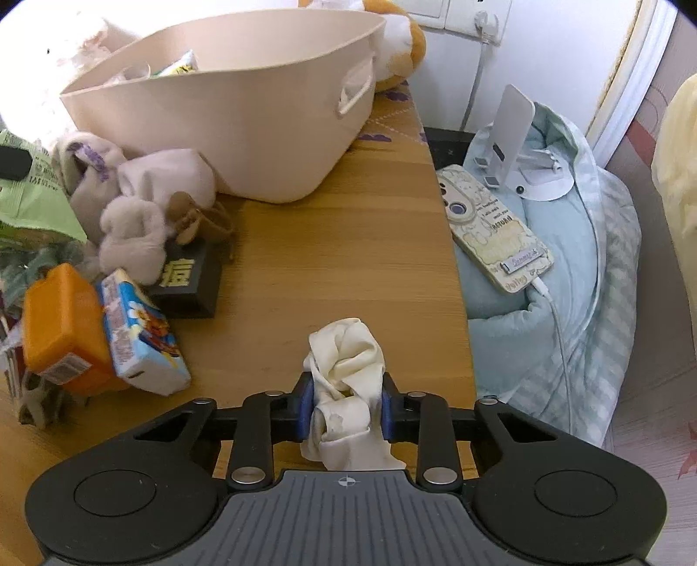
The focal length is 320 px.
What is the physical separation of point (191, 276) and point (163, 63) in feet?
0.979

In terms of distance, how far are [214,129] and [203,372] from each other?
0.147 meters

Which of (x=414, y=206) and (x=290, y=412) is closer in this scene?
(x=290, y=412)

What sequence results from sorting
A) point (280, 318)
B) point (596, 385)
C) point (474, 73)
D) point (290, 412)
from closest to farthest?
1. point (290, 412)
2. point (280, 318)
3. point (596, 385)
4. point (474, 73)

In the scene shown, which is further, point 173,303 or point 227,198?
point 227,198

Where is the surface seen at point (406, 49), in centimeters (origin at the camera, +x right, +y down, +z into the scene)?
(6.1, -25.0, 24.3)

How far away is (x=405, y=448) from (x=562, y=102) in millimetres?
528

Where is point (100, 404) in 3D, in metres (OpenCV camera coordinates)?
(-0.159, 0.066, 0.158)

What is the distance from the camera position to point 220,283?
0.200 m

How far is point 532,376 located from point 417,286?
0.678 ft

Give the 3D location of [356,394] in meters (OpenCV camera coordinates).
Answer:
(0.004, 0.033, 0.115)

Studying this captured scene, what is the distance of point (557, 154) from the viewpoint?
286 millimetres

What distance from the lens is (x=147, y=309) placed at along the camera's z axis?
0.512 ft

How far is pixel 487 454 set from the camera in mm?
70

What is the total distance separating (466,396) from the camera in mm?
167

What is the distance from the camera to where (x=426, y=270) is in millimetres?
205

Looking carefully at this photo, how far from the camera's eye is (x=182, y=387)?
0.537ft

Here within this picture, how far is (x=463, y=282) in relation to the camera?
281mm

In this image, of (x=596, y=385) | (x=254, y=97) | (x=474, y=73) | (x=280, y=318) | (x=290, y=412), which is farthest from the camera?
(x=474, y=73)

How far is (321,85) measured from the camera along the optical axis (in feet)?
0.506

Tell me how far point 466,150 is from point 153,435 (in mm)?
414

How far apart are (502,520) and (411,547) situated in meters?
0.016
